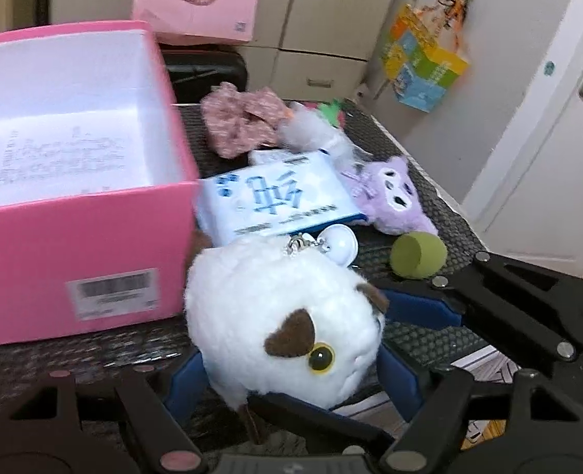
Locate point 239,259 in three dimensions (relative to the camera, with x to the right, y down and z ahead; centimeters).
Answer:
(-2.1, 0.9, 15.3)

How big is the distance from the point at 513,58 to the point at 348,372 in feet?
2.934

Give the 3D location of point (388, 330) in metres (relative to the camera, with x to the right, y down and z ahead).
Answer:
(0.073, 0.069, 0.276)

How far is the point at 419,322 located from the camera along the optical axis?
0.561 ft

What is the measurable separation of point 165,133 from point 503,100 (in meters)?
0.826

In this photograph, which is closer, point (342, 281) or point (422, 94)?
point (342, 281)

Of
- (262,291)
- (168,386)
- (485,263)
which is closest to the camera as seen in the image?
(168,386)

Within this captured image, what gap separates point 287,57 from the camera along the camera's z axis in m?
1.170

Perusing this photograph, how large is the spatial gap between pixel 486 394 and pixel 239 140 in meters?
0.321

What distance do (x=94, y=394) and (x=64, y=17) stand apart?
3.700 ft

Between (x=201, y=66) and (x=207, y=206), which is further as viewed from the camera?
(x=201, y=66)

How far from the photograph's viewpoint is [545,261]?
121.1 cm

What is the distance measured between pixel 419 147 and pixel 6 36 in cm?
104.8

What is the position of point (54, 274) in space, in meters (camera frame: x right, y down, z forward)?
(-0.118, 0.017, 0.166)

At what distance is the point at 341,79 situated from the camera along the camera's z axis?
1.304 metres

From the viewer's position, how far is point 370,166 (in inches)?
14.35

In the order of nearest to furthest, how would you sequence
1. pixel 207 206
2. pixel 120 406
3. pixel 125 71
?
1. pixel 120 406
2. pixel 207 206
3. pixel 125 71

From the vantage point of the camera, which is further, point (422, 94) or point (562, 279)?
point (422, 94)

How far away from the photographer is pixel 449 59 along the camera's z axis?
82.8cm

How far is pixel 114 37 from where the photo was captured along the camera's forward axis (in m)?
0.329

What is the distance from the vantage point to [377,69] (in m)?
1.251

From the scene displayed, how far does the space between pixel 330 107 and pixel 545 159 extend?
0.750m

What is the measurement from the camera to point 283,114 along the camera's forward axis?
0.375 m
